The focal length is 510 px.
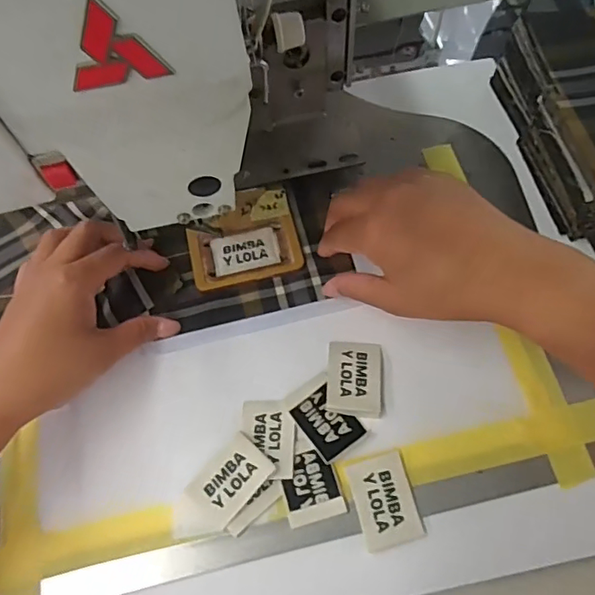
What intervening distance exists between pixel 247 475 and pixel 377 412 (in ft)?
0.296

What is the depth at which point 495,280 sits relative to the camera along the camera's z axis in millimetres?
275

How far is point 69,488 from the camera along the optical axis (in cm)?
31.9

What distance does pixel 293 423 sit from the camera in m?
0.327

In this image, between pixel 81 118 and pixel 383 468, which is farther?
pixel 383 468

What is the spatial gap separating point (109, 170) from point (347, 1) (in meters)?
0.211

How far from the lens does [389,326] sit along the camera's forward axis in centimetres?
35.6

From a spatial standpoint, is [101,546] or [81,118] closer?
[81,118]

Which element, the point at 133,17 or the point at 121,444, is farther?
the point at 121,444

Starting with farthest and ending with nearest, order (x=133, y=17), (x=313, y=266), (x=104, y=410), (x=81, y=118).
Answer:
(x=313, y=266) → (x=104, y=410) → (x=81, y=118) → (x=133, y=17)

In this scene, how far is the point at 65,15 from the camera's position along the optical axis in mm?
176

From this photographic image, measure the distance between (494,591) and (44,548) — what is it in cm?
26.7

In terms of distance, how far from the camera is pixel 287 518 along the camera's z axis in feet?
1.003

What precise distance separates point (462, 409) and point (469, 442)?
0.068 ft

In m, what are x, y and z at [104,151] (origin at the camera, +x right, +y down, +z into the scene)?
(-0.089, -0.068, 0.237)

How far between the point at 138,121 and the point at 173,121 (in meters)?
0.015

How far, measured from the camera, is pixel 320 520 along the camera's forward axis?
1.001 ft

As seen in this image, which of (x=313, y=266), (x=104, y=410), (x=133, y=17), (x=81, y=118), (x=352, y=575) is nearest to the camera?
(x=133, y=17)

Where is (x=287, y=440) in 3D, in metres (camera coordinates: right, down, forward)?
(-0.007, 0.090, 0.322)

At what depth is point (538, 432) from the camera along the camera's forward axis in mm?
321

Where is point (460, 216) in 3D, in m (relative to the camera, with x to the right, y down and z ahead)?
(0.089, -0.044, 0.281)

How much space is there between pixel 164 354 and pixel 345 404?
5.07 inches

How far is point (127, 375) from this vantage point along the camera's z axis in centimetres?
35.0
